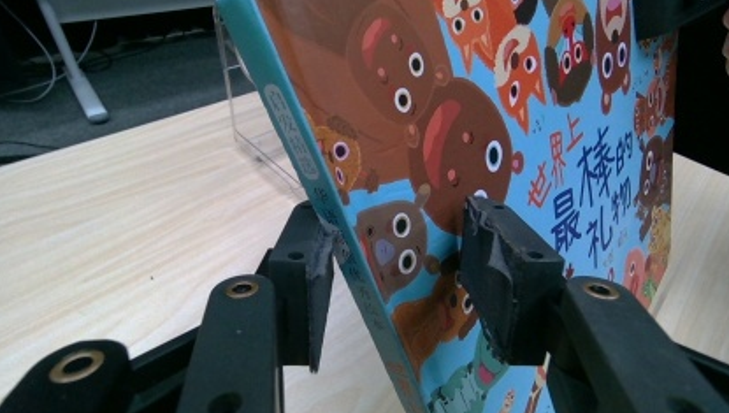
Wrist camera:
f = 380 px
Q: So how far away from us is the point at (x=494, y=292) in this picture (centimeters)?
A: Approximately 7.7 centimeters
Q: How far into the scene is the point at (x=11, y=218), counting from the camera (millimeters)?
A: Approximately 304 millimeters
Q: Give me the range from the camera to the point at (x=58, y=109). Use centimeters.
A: Approximately 145.9 centimeters
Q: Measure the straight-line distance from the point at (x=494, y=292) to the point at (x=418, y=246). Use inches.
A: Approximately 0.8 inches
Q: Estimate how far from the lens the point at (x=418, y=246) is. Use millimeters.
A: Approximately 92 millimeters
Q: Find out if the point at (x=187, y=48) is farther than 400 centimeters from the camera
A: Nope
